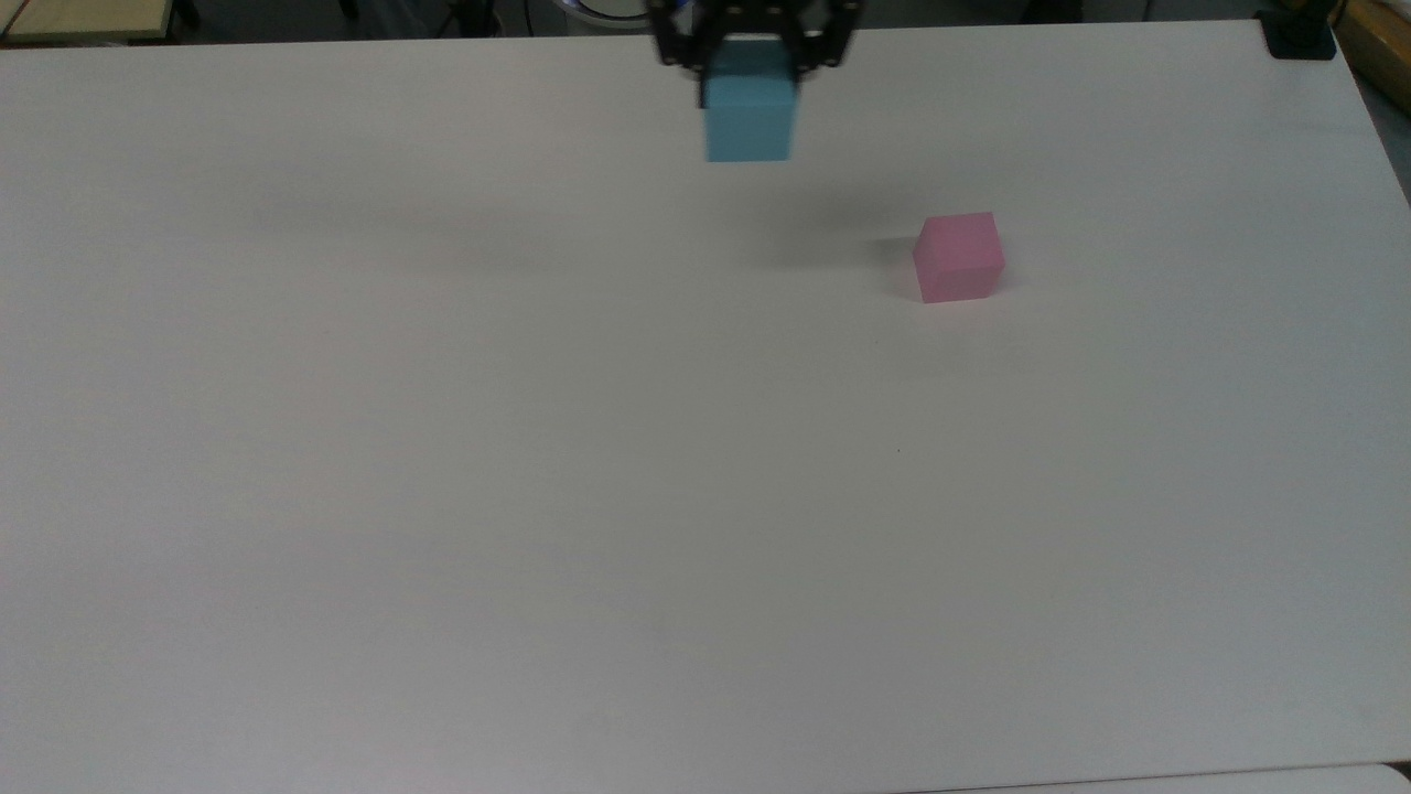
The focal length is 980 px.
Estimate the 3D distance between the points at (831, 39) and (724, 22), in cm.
7.3
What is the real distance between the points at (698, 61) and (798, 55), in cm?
6.7
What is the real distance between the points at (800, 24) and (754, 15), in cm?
4.3
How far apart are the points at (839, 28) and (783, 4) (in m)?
0.045
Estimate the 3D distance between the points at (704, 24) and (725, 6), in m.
0.036
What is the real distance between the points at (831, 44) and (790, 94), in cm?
5.1
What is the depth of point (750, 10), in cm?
62.6
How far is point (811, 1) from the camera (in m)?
0.622
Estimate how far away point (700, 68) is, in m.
0.669
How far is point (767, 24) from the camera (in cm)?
63.8
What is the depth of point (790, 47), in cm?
64.7
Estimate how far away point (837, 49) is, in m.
0.654
